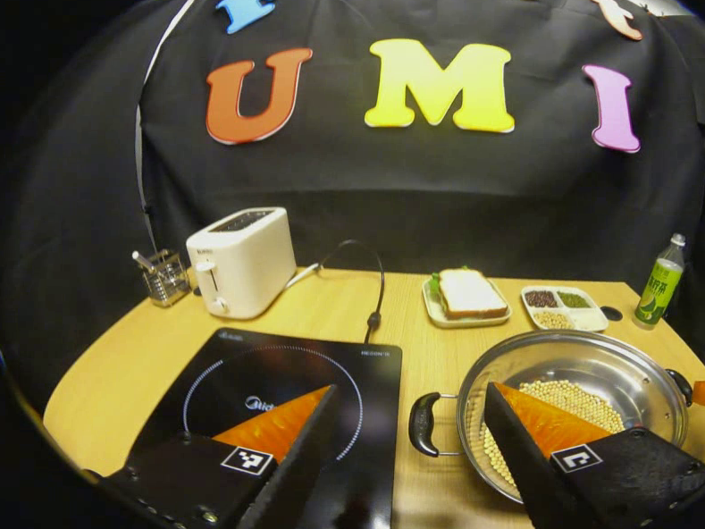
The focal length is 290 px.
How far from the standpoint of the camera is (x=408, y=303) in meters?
0.502

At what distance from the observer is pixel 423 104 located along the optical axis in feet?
1.705

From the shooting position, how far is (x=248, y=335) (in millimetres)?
367

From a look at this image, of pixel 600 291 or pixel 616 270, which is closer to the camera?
pixel 600 291

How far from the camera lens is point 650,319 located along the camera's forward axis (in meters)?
0.284

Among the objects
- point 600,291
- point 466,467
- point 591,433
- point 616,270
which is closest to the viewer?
point 591,433

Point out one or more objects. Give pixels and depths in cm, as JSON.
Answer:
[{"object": "cooktop", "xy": [277, 390], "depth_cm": 27.0}]

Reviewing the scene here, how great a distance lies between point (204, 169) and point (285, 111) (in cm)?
27.8

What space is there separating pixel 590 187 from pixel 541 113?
0.240 meters

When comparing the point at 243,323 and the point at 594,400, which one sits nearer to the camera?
the point at 594,400

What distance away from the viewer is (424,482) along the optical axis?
17.8cm

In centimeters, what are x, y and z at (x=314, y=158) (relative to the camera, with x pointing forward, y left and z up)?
(61.8, 9.7, 27.4)

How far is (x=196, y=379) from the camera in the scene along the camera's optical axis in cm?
27.8

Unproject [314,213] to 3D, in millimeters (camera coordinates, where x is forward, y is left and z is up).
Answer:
(670, 93, 138)

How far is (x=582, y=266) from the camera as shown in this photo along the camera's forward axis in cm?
57.2

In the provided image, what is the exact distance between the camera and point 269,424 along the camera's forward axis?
102mm

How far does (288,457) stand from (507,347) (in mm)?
260

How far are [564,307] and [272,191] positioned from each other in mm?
693
